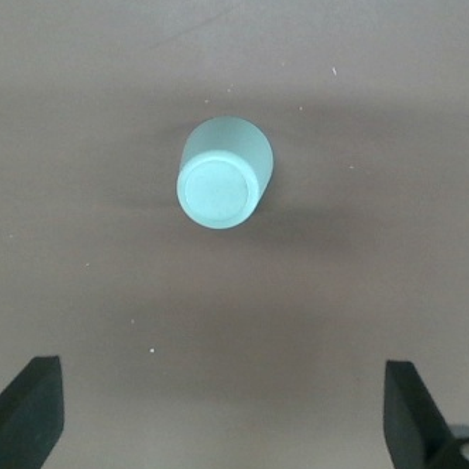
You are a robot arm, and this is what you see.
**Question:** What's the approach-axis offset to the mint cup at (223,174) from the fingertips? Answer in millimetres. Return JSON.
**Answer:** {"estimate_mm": 211}

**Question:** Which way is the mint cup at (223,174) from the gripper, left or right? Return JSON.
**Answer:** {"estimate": "left"}

